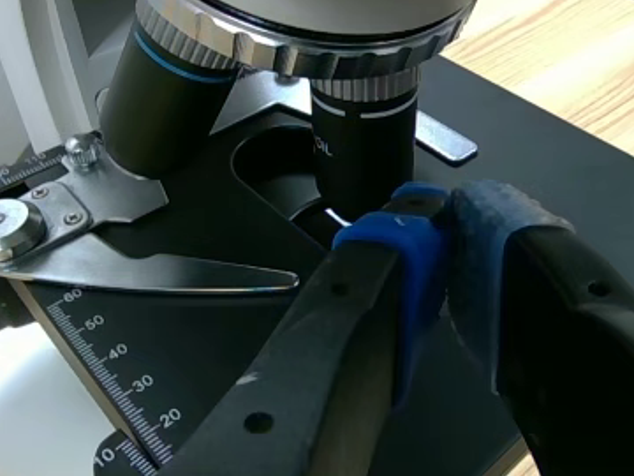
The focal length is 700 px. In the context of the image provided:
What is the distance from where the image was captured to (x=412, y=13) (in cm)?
10.7

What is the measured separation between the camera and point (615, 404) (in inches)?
3.09

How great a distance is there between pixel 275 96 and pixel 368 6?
0.103 metres

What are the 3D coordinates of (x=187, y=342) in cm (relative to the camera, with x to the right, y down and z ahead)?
(-2.5, 2.1, 14.2)

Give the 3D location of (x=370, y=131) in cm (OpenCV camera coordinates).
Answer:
(1.1, -2.1, 13.8)

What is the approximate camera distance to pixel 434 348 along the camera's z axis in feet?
0.444

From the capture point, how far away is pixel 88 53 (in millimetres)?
205

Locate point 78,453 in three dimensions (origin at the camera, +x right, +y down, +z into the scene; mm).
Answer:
(-90, 82, 276)

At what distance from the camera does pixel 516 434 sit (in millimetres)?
121

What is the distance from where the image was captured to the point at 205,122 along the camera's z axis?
0.152 metres

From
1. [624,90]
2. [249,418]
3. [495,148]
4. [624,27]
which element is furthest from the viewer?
[624,27]

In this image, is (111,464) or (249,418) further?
(111,464)

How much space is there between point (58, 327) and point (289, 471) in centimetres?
9.7

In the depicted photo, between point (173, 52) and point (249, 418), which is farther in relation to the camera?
point (173, 52)

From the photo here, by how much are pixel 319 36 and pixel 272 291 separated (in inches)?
2.32

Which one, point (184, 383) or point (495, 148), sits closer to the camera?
point (184, 383)

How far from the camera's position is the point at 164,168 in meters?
0.162

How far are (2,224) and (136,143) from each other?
36 mm

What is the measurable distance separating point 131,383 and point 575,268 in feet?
0.282

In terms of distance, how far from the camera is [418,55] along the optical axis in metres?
0.119

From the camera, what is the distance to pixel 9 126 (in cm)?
139.1

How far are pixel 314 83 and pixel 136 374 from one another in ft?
0.214

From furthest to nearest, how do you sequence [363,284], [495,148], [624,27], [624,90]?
[624,27], [624,90], [495,148], [363,284]
